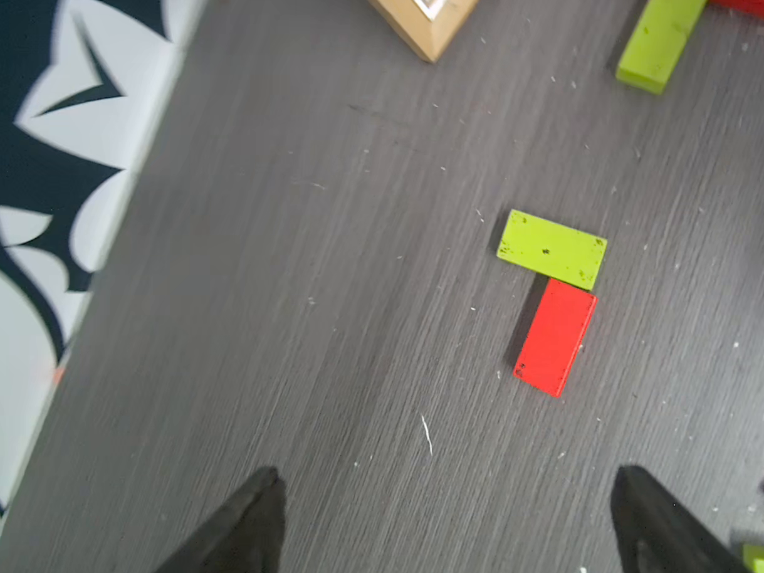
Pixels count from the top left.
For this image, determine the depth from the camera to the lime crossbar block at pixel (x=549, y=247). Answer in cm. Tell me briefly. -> It's roughly 25.2 centimeters from the lens.
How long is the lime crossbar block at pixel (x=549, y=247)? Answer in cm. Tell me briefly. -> About 5.9 centimeters.
